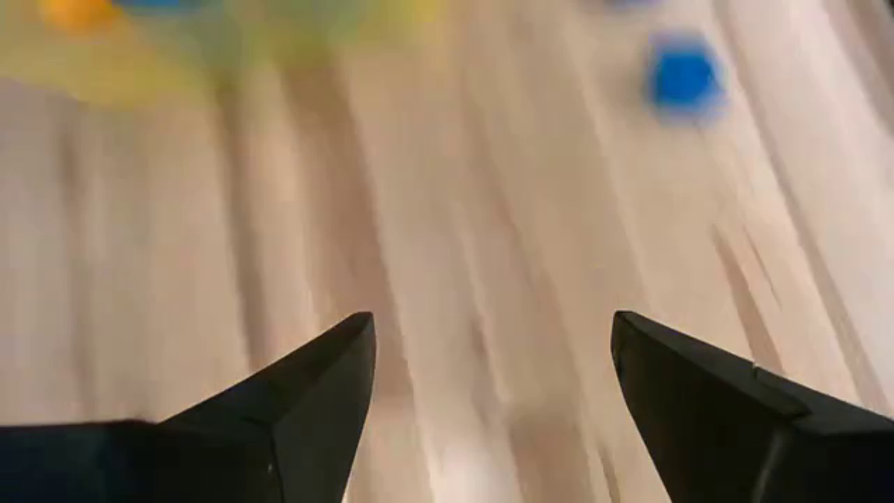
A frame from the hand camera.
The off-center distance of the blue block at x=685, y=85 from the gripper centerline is 11.5 centimetres right.
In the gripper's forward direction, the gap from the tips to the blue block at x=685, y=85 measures 16.9 centimetres.
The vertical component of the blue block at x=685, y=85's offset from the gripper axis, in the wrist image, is 5.5 centimetres up.
